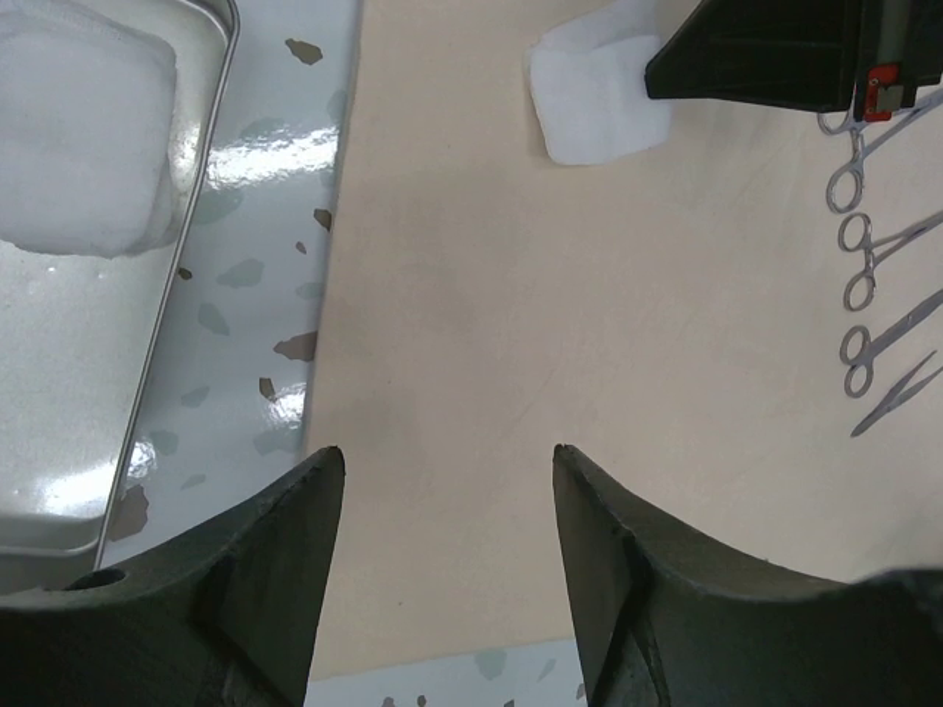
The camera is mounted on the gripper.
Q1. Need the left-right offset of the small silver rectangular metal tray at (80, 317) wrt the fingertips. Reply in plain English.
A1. Just about 5.0 inches left.

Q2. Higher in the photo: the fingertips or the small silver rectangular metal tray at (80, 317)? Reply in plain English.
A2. In the photo, the small silver rectangular metal tray at (80, 317) appears higher than the fingertips.

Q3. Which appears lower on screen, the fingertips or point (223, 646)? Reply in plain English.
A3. Point (223, 646) is lower in the picture.

